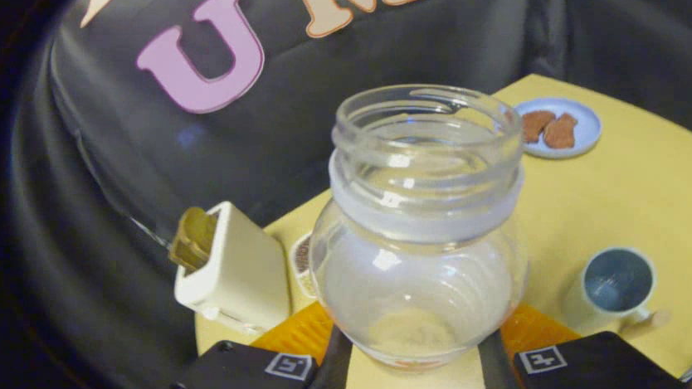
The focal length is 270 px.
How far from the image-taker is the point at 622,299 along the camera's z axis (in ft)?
0.515

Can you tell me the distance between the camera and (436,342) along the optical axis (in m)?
0.075

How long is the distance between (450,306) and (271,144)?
63.7cm

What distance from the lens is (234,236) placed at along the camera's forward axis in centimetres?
38.8

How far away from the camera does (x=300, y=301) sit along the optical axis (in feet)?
1.334

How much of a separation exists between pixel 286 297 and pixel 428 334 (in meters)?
0.386

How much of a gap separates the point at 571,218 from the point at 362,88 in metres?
0.541

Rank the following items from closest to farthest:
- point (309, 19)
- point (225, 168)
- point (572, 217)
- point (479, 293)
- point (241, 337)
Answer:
point (479, 293), point (572, 217), point (241, 337), point (309, 19), point (225, 168)

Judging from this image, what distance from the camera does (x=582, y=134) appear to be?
0.351 m

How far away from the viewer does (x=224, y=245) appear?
0.352 meters

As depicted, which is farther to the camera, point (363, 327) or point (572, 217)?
point (572, 217)

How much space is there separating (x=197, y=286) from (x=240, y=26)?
1.859 ft

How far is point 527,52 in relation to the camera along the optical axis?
0.579 meters

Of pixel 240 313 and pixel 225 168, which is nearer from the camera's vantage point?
pixel 240 313

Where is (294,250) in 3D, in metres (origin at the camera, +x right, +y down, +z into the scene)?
(-0.095, 0.114, 0.474)

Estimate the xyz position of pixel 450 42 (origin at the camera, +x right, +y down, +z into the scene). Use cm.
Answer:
(24.4, -45.2, 55.8)

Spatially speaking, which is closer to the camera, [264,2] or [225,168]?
[264,2]

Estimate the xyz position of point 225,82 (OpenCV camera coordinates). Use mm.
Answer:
(-294, -279, 530)

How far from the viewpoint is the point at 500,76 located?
625mm

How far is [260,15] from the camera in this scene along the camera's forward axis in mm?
450

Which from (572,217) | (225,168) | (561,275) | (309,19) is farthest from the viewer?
(225,168)

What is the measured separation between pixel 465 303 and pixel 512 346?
0.034 m

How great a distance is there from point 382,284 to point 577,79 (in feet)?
3.543
